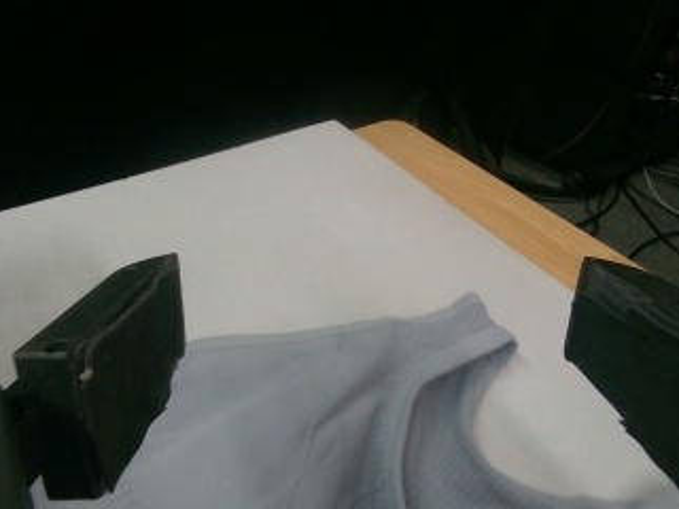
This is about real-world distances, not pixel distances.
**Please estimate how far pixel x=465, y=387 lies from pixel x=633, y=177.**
1741 millimetres

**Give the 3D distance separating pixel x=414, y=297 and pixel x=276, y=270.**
108 millimetres

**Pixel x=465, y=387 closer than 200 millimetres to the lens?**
no

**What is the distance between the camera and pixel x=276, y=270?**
362 millimetres

